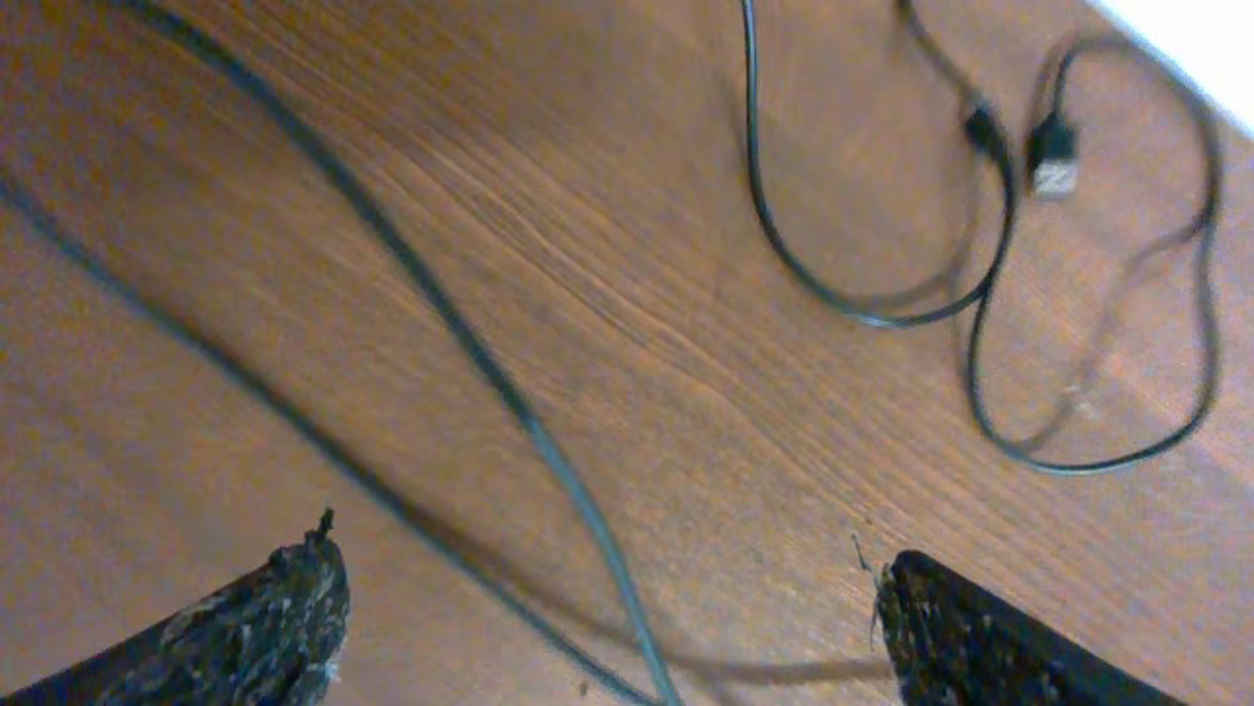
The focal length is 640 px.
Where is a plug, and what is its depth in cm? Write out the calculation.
Pixel: (1051, 144)
Edge pixels: (1052, 112), (1052, 197)
Size in the image = 197 - 112 = 85 px
Real size ≈ 3.4 cm
Distance from the camera = focal length · real size / size in the image = 640 · 3.4 / 85 = 25.6 cm
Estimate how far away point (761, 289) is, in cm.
22.0
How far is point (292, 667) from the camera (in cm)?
8.0
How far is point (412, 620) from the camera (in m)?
0.181
